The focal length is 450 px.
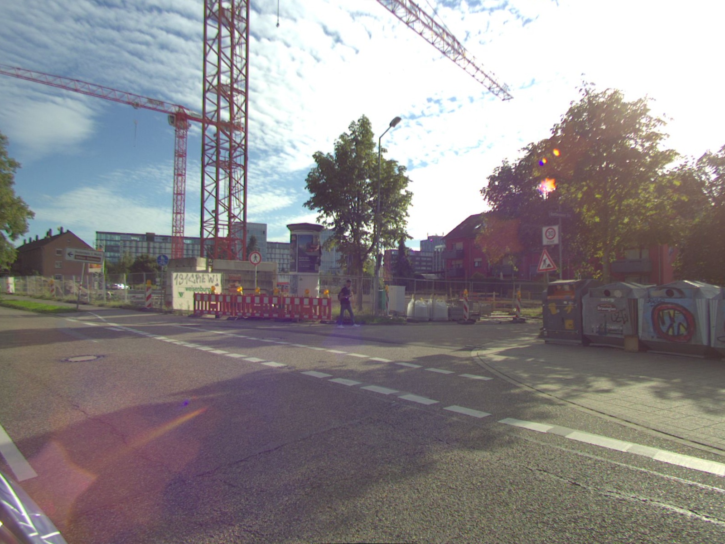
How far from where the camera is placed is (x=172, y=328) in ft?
47.7

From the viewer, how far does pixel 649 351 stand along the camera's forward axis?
10.1m

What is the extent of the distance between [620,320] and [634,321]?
345 mm

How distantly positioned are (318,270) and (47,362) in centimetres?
1324

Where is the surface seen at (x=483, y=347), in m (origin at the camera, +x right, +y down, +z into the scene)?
(3.09, 1.85, 11.47)

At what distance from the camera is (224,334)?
12807mm

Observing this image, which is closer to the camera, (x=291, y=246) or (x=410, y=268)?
(x=291, y=246)

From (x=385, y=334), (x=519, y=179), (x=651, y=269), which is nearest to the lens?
(x=385, y=334)

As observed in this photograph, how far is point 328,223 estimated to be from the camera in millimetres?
22312

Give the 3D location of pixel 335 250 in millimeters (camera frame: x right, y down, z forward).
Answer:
(-1259, -986, 21709)

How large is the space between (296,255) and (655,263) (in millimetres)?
42039

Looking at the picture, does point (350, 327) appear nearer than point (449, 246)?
Yes

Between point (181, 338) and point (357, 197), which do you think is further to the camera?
point (357, 197)

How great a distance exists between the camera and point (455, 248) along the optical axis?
72403 millimetres

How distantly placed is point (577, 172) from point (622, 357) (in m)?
6.49

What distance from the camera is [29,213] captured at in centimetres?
5129

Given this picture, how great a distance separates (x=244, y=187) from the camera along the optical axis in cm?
2806

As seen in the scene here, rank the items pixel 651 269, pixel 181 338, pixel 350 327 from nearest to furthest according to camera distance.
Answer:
pixel 181 338 → pixel 350 327 → pixel 651 269

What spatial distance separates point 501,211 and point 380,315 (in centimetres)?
1216

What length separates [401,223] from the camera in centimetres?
2274

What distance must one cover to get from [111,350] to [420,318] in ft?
49.4

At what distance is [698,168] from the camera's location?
17.5 meters

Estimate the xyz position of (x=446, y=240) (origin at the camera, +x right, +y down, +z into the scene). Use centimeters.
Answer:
(1383, -514, 7427)
